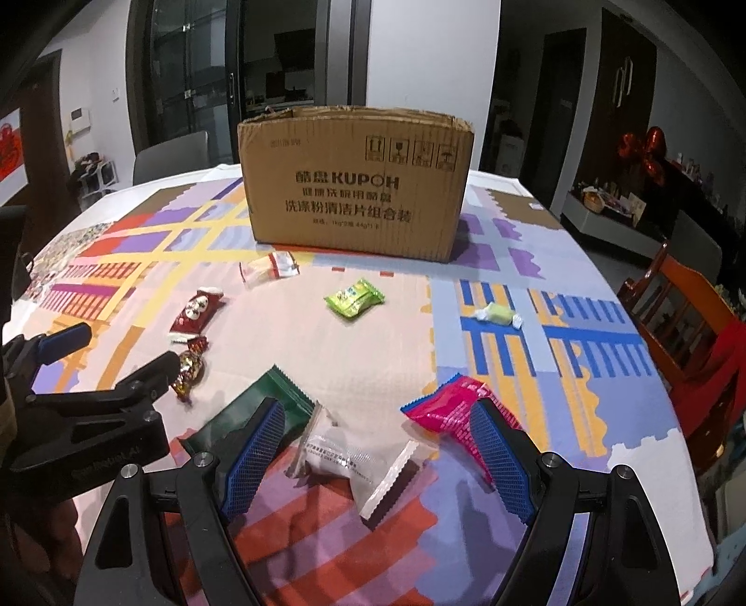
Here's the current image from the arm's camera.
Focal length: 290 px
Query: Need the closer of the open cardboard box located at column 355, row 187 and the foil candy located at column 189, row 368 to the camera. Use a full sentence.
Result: Of the foil candy located at column 189, row 368 and the open cardboard box located at column 355, row 187, the one nearer the lens is the foil candy.
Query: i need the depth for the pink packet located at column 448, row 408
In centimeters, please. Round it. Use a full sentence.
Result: In this image, the depth of the pink packet located at column 448, row 408 is roughly 16 cm.
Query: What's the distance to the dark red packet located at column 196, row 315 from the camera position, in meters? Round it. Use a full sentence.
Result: Measured from the camera, the dark red packet located at column 196, row 315 is 0.22 m away.
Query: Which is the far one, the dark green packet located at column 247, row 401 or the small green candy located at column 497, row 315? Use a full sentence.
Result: Looking at the dark green packet located at column 247, row 401 and the small green candy located at column 497, row 315, the one further back is the small green candy.
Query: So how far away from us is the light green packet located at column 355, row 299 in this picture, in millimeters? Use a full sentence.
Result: The z-distance from the camera to the light green packet located at column 355, row 299 is 246 mm.
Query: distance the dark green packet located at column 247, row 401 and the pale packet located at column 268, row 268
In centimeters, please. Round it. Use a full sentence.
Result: The actual distance between the dark green packet located at column 247, row 401 and the pale packet located at column 268, row 268 is close to 15 cm.
